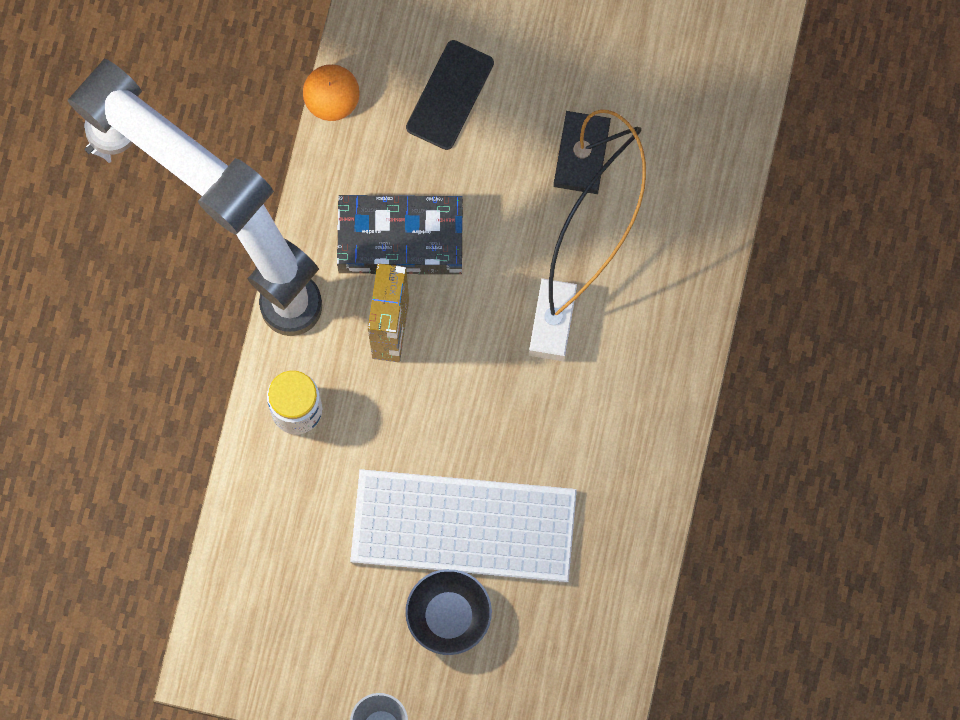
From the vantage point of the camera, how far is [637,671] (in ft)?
14.507

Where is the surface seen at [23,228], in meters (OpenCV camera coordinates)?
(-0.767, -0.221, 5.436)

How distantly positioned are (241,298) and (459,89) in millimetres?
943

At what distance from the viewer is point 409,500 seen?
445.5cm

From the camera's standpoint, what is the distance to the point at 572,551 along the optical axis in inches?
175.47

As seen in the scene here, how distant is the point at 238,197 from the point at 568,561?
743 millimetres

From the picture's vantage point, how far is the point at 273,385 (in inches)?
172.85

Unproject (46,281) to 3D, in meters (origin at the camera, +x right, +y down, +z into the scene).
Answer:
(-0.726, -0.131, 5.417)

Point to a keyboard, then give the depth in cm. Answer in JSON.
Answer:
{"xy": [463, 526], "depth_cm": 444.7}

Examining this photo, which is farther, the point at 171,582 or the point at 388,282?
the point at 171,582

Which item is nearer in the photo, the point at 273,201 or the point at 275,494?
the point at 275,494

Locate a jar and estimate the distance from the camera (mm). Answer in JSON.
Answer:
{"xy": [294, 402], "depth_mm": 4385}

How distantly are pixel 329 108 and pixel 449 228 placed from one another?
0.790 ft

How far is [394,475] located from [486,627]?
0.820ft

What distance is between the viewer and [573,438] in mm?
4491

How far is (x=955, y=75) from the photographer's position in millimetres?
5492

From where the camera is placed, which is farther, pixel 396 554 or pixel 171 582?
pixel 171 582

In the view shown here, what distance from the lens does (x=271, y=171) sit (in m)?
5.457

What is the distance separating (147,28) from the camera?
216.96 inches
